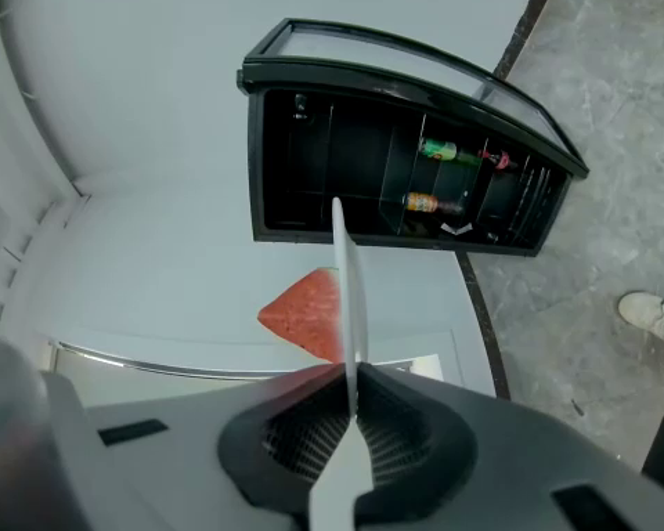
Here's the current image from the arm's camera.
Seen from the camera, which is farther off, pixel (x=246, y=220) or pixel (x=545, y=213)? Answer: pixel (x=246, y=220)
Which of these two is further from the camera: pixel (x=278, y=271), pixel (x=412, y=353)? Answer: pixel (x=278, y=271)
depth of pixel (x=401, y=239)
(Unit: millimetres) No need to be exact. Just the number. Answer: 548
